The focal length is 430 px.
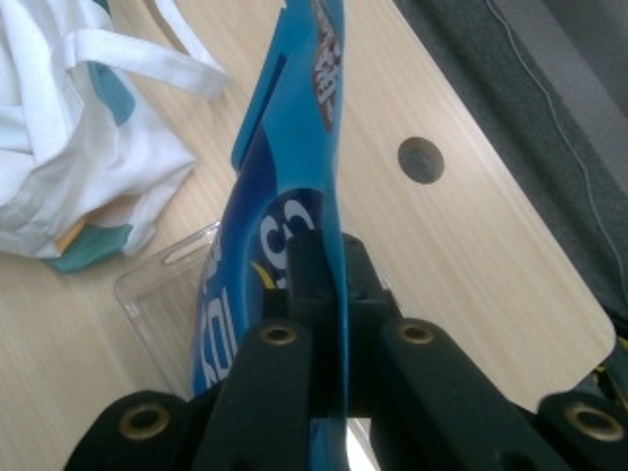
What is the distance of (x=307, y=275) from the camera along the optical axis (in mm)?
89

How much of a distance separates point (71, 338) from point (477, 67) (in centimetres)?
141.6

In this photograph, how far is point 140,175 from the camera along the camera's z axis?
294 mm

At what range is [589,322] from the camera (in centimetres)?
43.0

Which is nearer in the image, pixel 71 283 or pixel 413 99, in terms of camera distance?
pixel 71 283

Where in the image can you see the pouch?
[297, 177]

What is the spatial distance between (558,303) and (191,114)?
15.17 inches

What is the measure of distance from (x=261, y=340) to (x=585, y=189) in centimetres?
155.5

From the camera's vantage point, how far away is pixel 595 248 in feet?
4.339

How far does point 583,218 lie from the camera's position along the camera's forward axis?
52.74 inches

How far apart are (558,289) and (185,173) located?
36.6 cm

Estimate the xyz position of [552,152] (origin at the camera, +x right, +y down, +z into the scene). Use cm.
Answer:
(73.1, -25.8, 137.4)

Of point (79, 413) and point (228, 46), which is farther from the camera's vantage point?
point (228, 46)

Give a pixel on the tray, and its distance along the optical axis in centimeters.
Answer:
[165,303], 31.7 centimeters

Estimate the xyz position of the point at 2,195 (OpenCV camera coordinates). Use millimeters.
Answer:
(-219, -28, 280)

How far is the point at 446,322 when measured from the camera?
0.386m

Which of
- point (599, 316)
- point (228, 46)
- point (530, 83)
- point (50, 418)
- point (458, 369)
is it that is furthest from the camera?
point (530, 83)

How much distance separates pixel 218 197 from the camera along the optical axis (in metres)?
0.352

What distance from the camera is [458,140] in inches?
17.47
